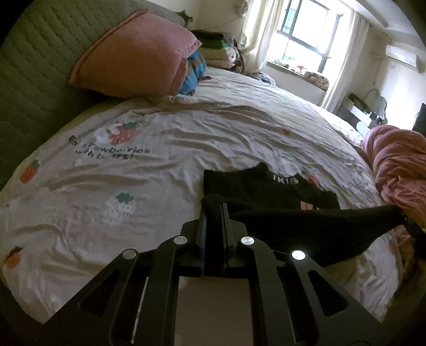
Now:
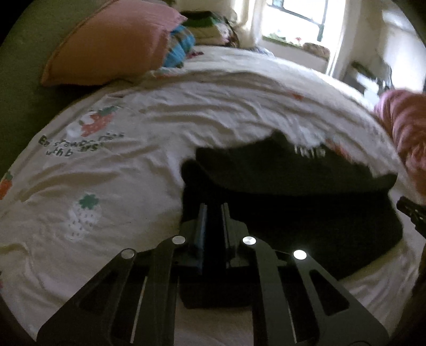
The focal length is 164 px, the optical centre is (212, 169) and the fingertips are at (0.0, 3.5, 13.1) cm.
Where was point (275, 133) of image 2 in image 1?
[260, 164]
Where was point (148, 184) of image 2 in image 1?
[171, 190]
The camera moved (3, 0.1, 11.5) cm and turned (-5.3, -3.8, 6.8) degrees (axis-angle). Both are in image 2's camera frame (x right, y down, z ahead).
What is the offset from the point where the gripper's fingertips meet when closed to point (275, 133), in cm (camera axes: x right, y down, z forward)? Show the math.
Same point in image 1: (260, 164)
Lens distortion: small
Without the rotation = (260, 164) rotated by (5.3, 3.8, -6.8) degrees = (271, 142)
Shift in y = 142 - 133 = 9 px, too small to triangulate
Estimated depth ≈ 28.6 cm
Right of the camera ≈ 11.8 cm
Down from the camera ≈ -6.8 cm
From the fingertips = (right, down, depth) - fingertips = (11.8, -6.8, 28.6) - (0.0, 3.5, 13.1) = (11.8, -10.3, 15.5) cm
Would closing now pinch that exact spot? no
